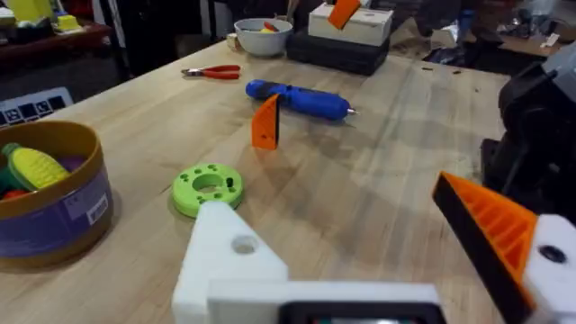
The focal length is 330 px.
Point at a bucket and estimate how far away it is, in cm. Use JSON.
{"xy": [54, 216], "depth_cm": 29.7}
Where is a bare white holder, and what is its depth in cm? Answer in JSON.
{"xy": [229, 261], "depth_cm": 12.5}
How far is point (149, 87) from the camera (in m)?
0.69
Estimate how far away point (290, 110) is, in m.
0.63
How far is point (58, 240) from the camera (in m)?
0.31
